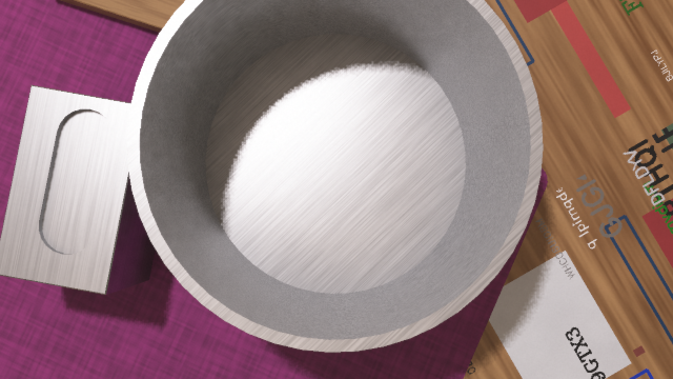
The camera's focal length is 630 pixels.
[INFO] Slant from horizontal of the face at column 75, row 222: 0 degrees
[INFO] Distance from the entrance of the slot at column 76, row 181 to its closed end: 0.3 cm
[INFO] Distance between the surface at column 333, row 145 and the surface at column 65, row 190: 12.8 cm
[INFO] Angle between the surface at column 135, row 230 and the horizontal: 90 degrees
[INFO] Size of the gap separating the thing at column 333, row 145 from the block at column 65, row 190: 0.7 cm
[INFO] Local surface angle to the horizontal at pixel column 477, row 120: 85 degrees
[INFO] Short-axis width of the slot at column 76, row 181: 2.4 cm
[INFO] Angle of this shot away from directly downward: 2 degrees
